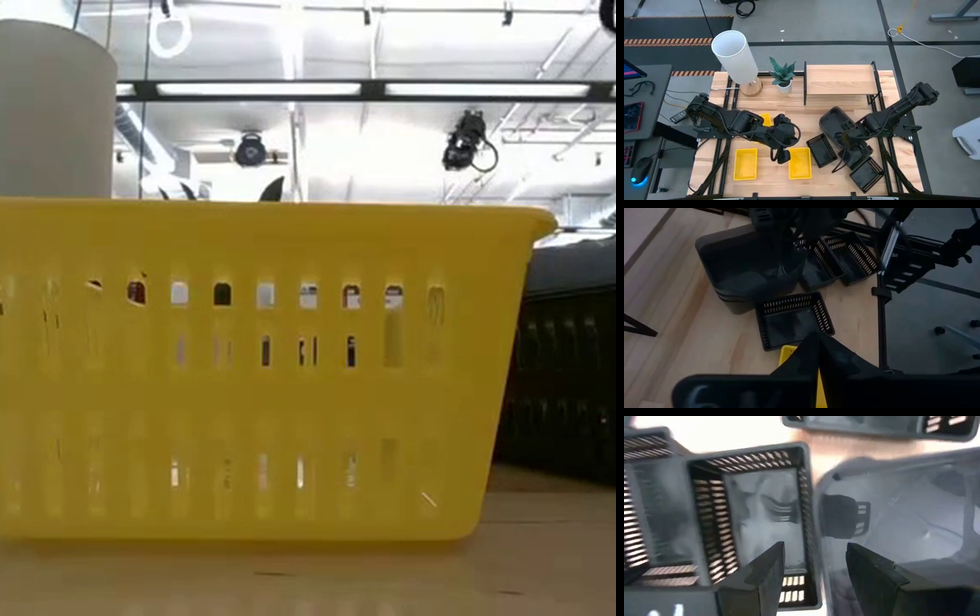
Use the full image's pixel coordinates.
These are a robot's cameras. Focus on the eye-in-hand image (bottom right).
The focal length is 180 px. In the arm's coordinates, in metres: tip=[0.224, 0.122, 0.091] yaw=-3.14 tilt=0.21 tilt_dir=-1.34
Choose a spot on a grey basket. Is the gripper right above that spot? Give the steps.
Grey basket: at (902, 521)
Where the gripper would land: (814, 528)
Gap right in the picture ≈ 0.105 m
Gap up in the picture ≈ -0.001 m
Picture right, in the arm's axes = (cos(yaw), sin(yaw)) = (cos(-3.14), sin(-3.14)) = (-1.000, -0.002)
Picture up, in the arm's axes = (-sin(yaw), cos(yaw)) = (0.002, -1.000)
Move = gap right * picture right + gap up * picture up = 0.105 * (-1.000, -0.002) + (-0.001) * (0.002, -1.000) = (-0.105, 0.001) m
New position = tip + move = (0.224, 0.122) + (-0.105, 0.001) = (0.119, 0.123) m
Length of the move = sqrt((-0.105)^2 + 0.001^2) = 0.105 m
Lined up (within 0.02 m)? 0.105 >= 0.02, so no
